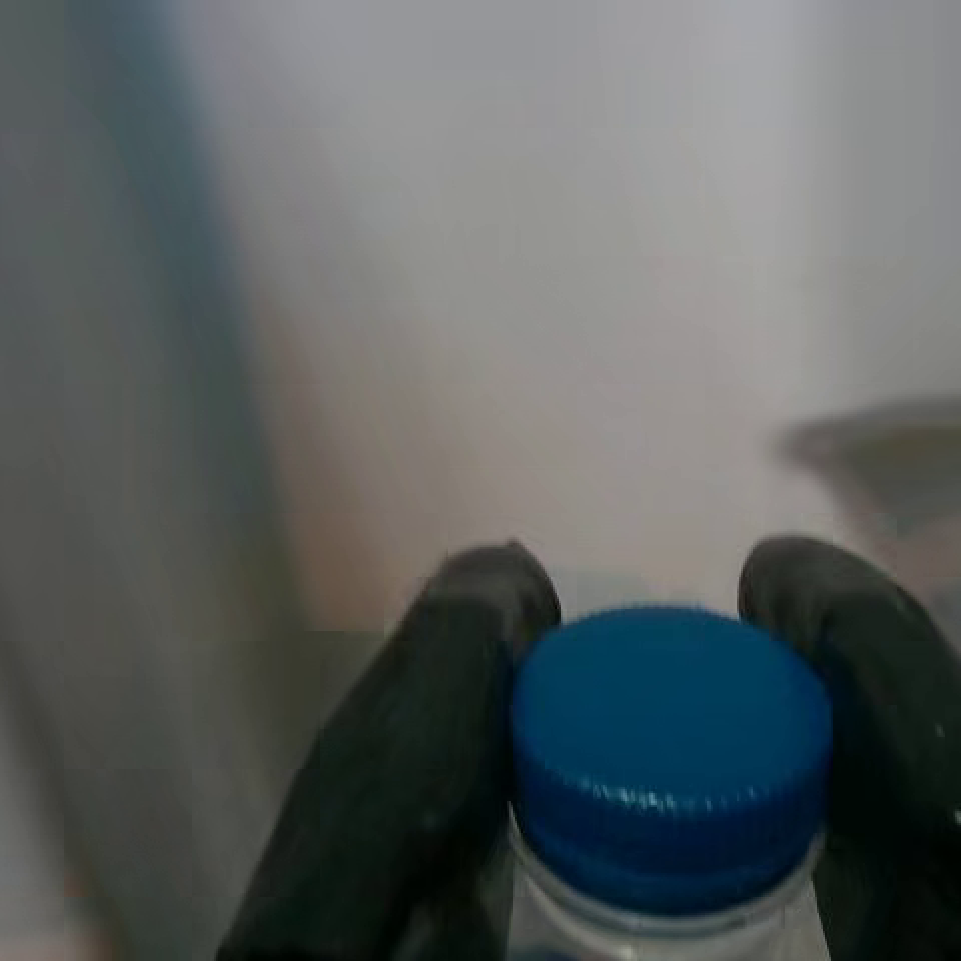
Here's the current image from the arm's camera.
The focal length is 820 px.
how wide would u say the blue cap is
1.0 inches.
